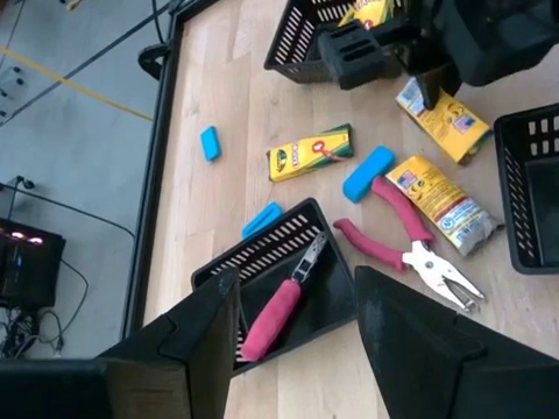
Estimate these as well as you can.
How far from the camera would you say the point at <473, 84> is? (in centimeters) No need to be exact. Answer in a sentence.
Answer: The point at <473, 84> sits 23 cm from the camera.
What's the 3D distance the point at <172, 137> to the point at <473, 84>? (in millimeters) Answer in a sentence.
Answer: The actual distance between the point at <172, 137> and the point at <473, 84> is close to 455 mm.
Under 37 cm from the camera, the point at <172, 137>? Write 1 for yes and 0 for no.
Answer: 0
